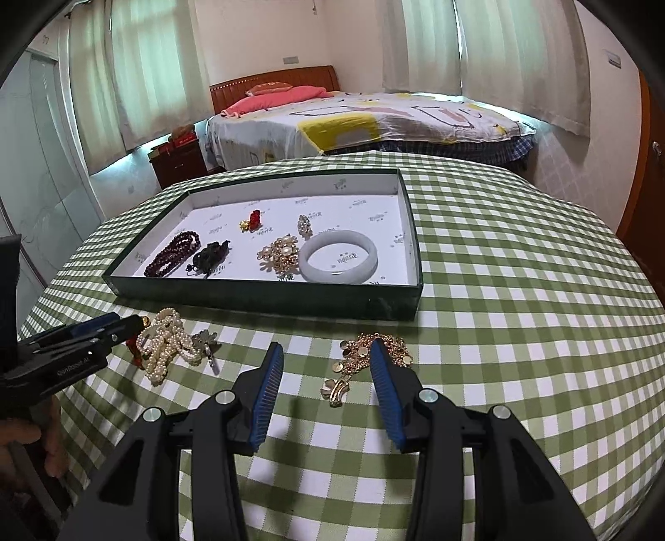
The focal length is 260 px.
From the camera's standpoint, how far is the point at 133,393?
147mm

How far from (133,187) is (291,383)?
273.8 cm

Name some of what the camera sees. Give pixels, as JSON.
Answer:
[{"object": "tangled gold chain", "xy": [359, 348]}]

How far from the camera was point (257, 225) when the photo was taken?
0.287 meters

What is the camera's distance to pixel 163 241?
1.025ft

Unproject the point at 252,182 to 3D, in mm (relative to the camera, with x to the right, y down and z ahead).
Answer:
(-104, -149, 336)

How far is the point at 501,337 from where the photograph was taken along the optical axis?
14.7 cm

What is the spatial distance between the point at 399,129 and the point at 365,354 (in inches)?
27.37

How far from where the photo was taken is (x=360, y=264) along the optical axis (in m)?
0.206

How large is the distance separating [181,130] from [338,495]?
8.114ft

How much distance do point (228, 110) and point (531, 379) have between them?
2477 millimetres

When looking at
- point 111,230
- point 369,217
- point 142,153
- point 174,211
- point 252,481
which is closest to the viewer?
point 252,481

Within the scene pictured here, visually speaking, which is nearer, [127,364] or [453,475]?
[453,475]

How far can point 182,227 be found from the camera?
0.334 metres

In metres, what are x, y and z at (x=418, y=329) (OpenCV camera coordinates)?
(0.065, 0.030, 0.165)

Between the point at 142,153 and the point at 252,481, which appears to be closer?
the point at 252,481

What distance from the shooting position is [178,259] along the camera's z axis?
0.258 meters

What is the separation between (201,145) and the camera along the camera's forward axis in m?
1.931
